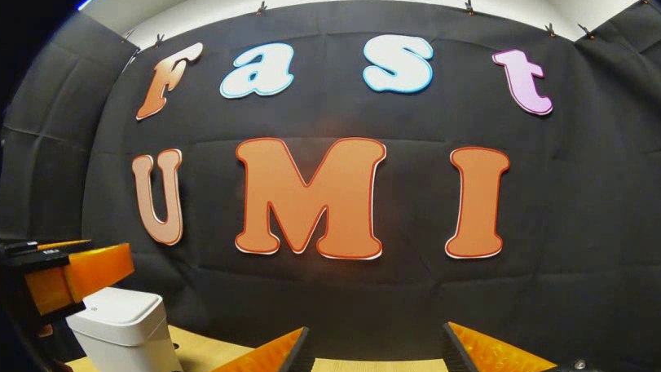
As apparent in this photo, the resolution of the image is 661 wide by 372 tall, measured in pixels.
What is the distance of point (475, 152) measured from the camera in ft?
1.784

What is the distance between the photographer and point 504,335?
49.9 centimetres

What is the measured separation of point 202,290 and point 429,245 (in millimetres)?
634

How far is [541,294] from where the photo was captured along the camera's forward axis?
0.482 meters

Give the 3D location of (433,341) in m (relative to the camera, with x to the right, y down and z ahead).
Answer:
(0.263, 0.468, 0.538)

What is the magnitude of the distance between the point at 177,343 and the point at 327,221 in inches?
26.37

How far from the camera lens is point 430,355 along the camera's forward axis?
0.539m

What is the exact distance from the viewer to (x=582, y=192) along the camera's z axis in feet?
1.565

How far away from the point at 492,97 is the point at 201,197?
32.43 inches

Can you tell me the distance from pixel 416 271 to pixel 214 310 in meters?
0.581

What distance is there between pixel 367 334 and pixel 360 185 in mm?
434

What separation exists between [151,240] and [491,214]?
3.156ft

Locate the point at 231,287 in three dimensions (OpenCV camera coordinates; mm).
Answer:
(-278, 297, 618)

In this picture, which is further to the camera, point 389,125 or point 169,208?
point 169,208

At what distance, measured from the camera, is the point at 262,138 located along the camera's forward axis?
2.041ft

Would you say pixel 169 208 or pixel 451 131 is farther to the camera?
pixel 169 208

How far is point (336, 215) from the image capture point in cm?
57.6

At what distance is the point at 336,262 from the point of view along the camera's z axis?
22.68 inches

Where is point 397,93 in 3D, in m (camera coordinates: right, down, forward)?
(0.156, -0.264, 0.594)

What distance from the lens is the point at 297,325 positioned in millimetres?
590
